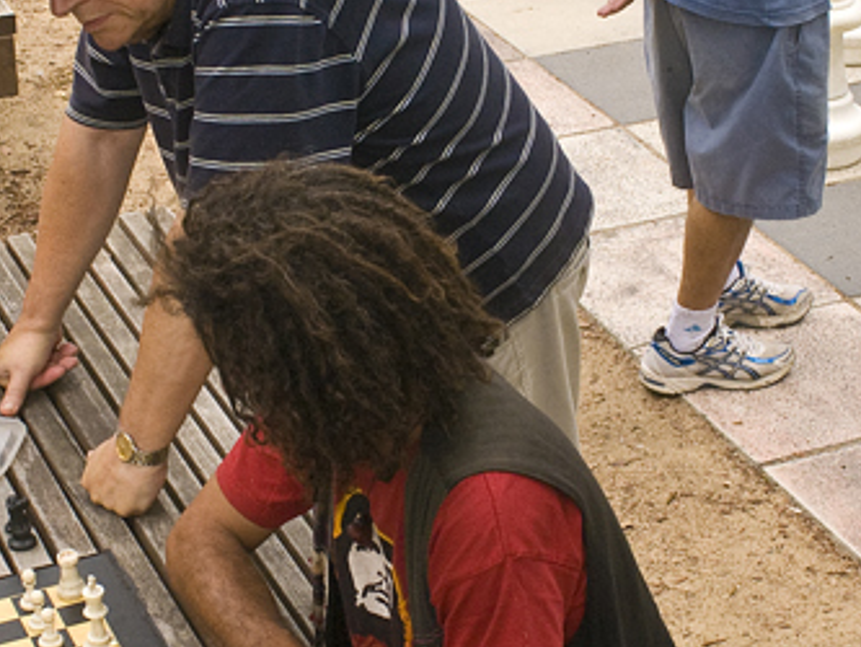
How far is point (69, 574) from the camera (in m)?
2.600
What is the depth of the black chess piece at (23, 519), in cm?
274.8
